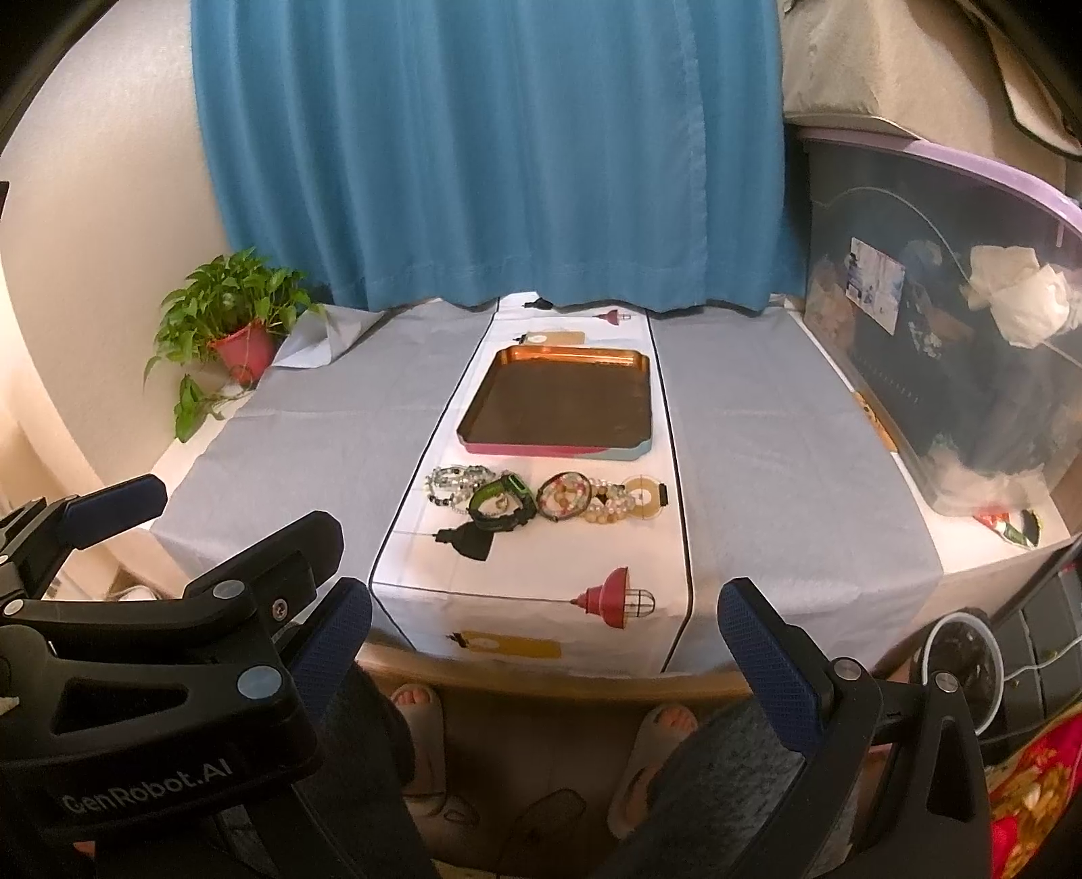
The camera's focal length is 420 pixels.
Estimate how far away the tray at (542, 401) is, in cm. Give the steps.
Actual size ≈ 26.1 cm
Edges: (473, 398), (649, 405)
Apparent size = √((649 - 473)² + (405 - 398)²) = 176 px
Distance = focal length · actual size / apparent size = 420 · 26.1 / 176 = 62.3 cm
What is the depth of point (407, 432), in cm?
58.7
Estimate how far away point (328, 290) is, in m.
0.848
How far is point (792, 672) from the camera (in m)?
0.069
